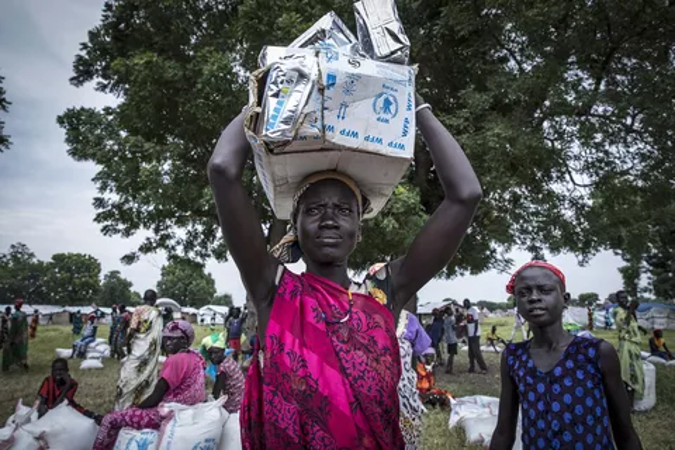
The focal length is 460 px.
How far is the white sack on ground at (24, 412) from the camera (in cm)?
417.8
